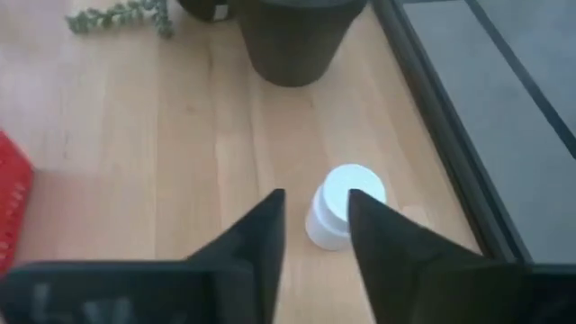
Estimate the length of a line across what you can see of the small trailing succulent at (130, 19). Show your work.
True span ≈ 10.6 cm
Edge pixels: (66, 19), (169, 19)
Span in pixels = 169 − 66 = 103 px
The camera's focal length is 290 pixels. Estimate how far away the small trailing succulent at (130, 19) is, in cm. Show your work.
Depth = focal length × true span / span in pixels = 290 × 10.6 / 103 = 29.8 cm
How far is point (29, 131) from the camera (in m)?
0.246
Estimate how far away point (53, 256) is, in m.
0.205
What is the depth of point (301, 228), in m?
0.225
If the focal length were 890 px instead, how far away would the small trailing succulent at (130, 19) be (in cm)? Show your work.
Depth = focal length × true span / span in pixels = 890 × 10.6 / 103 = 91.6 cm
